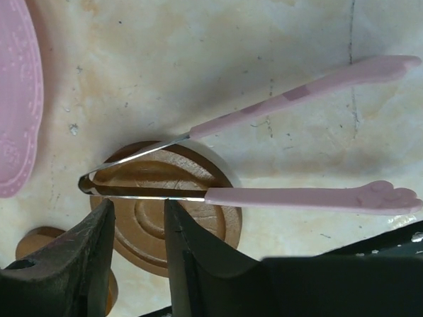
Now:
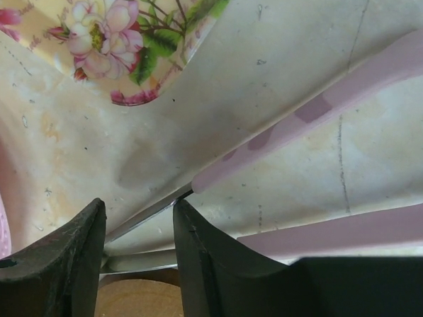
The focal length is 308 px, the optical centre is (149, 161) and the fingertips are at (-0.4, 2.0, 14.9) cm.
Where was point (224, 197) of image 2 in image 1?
[240, 71]
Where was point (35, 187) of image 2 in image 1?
[68, 65]
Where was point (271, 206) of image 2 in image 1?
[283, 79]
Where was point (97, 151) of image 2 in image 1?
[130, 25]
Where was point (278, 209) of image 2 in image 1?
[288, 84]
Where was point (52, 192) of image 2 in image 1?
[83, 70]
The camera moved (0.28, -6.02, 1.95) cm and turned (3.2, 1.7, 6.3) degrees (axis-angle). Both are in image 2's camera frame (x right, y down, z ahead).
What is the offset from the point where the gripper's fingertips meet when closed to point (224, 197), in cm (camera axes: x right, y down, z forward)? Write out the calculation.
In image 1: (240, 71)
Lens distortion: small
Without the rotation = (240, 71) rotated by (-3.2, -1.7, -6.3) degrees = (220, 81)
Parallax in y = 81 - 197 = -116 px
Pixels from centre = 81 - 161 = -80 px
Depth = (focal length · move down - pixels from centre · move ahead) / parallax = (308 · (-6.02) - (-80) · 1.95) / (-116) = (-1854.16 - (-156)) / (-116) = -1698.16 / (-116) = 14.6 cm
Right of the camera = (x - centre x) · depth / focal length = (224 - 149) · 14.6 / 308 = 3.6 cm
Down from the camera = (y - centre y) · depth / focal length = (197 - 161) · 14.6 / 308 = 1.7 cm
Offset = (right, down, depth) - fingertips = (3.6, 1.7, 14.6) - (-0.4, 2.0, 14.9) = (4.0, -0.3, -0.3) cm
Between the fingers? maybe
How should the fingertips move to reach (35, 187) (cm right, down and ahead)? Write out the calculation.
In image 1: (68, 65)
Lens distortion: small
Without the rotation = (68, 65) rotated by (-3.2, -1.7, -6.3) degrees = (50, 93)
Parallax in y = 93 - 187 = -94 px
Pixels from centre = 93 - 161 = -68 px
Depth = (focal length · move down - pixels from centre · move ahead) / parallax = (308 · (-6.02) - (-68) · 1.95) / (-94) = (-1854.16 - (-132.6)) / (-94) = -1721.56 / (-94) = 18.3 cm
Right of the camera = (x - centre x) · depth / focal length = (35 - 149) · 18.3 / 308 = -6.8 cm
Down from the camera = (y - centre y) · depth / focal length = (187 - 161) · 18.3 / 308 = 1.5 cm
Offset = (right, down, depth) - fingertips = (-6.8, 1.5, 18.3) - (-0.4, 2.0, 14.9) = (-6.4, -0.5, 3.4) cm
Between the fingers? no
